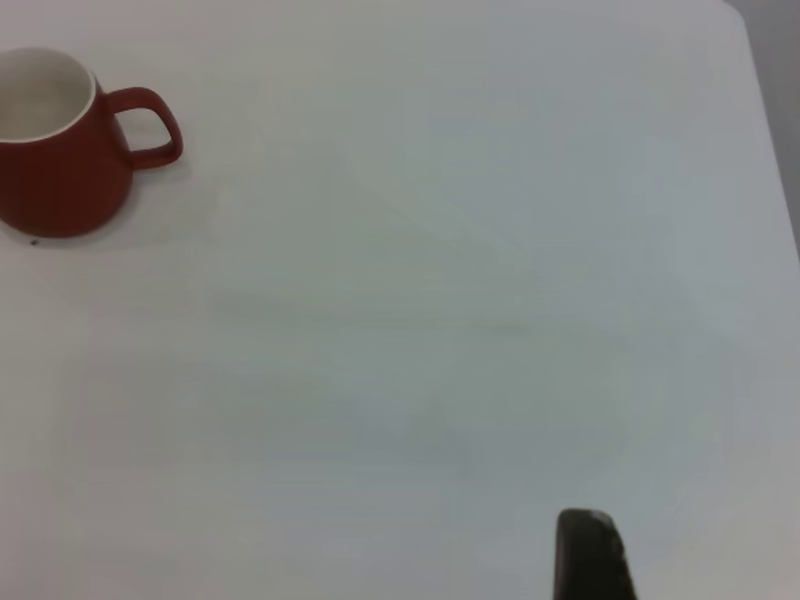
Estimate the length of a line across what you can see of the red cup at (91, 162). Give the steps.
True size: about 10.3 cm
Endpoints: (91, 72), (91, 231)
Size in pixels = 231 - 72 = 159 px
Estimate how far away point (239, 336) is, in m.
0.521
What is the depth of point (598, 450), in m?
0.505
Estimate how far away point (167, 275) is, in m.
0.538
